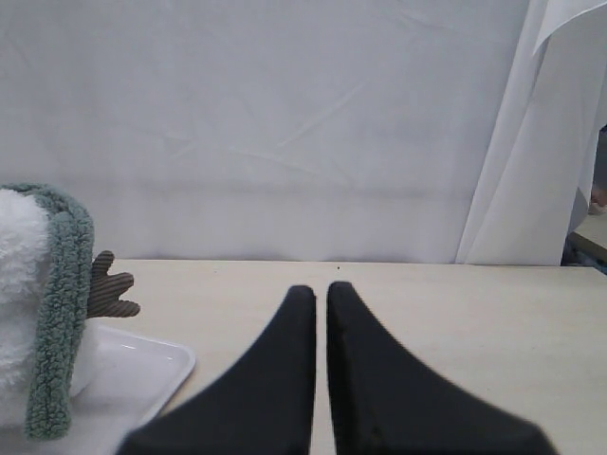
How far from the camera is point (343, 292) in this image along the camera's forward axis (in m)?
0.110

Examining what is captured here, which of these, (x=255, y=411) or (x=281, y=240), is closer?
(x=255, y=411)

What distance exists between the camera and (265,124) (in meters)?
0.666

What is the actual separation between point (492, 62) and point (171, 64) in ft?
1.464

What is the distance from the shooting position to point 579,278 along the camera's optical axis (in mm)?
775

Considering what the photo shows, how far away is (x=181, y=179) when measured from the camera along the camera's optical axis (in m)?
0.682

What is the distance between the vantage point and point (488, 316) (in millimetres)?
627

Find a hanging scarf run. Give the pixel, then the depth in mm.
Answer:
[63, 313], 286 mm

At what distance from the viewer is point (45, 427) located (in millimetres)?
282

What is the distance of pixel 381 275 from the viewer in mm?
719

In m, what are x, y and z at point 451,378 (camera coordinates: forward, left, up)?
(0.491, -0.156, -0.178)

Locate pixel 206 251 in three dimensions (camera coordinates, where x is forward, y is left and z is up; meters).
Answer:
(0.728, 0.150, -0.068)

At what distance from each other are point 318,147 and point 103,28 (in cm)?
32.0

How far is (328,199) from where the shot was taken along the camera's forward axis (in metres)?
0.718

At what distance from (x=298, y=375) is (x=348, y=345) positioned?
0.014 meters

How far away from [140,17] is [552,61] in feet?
1.845

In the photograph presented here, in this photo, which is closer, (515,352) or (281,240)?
(515,352)

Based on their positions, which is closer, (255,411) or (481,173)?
(255,411)
